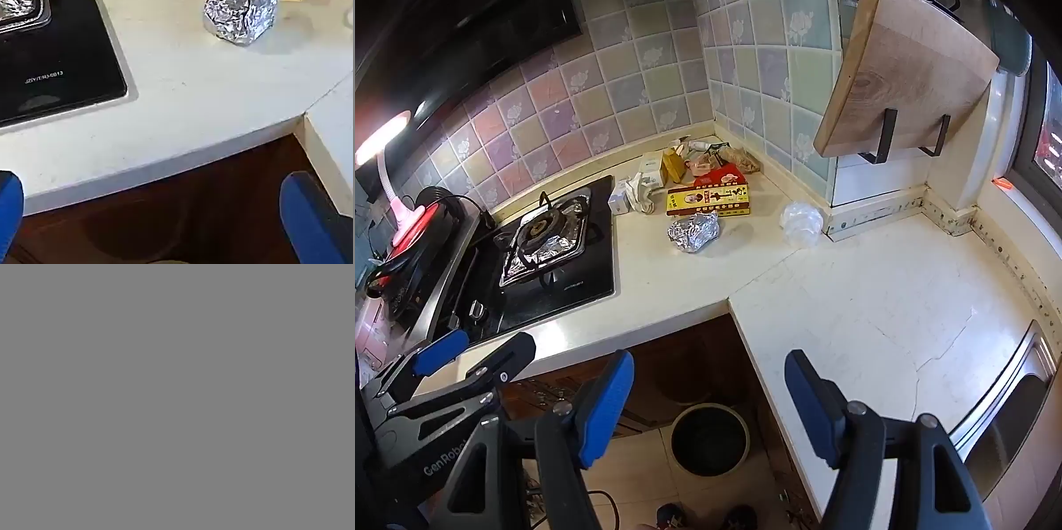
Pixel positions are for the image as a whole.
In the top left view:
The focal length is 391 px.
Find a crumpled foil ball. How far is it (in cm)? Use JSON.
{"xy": [240, 16], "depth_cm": 38.6}
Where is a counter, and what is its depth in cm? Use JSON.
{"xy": [212, 77], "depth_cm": 37.7}
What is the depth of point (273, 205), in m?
0.490
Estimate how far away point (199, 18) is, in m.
0.432
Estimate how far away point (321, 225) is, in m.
0.085
